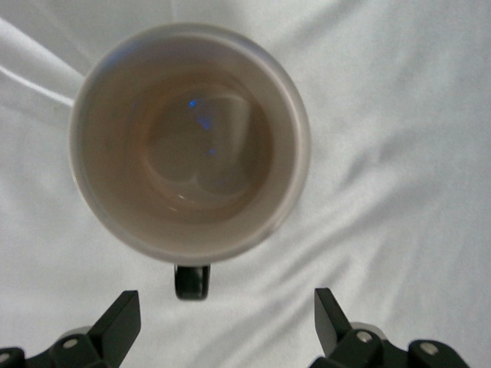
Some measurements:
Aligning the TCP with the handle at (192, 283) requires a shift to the left.
